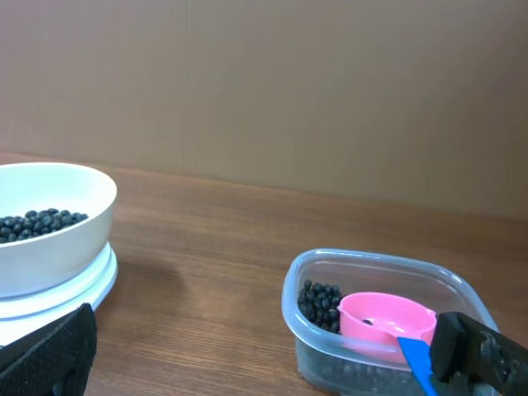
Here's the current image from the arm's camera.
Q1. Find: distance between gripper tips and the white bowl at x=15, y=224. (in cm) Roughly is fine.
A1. 36 centimeters

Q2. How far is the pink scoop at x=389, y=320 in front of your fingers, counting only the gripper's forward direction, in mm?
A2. 166 millimeters

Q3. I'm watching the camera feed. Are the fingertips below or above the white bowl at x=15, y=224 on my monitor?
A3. below

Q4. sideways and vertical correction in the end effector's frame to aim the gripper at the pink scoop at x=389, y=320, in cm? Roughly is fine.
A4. 10 centimeters to the right, then 15 centimeters down

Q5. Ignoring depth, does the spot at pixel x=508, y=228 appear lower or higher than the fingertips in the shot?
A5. higher

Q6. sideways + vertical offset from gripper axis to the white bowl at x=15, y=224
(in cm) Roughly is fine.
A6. 25 centimeters to the left, then 10 centimeters down

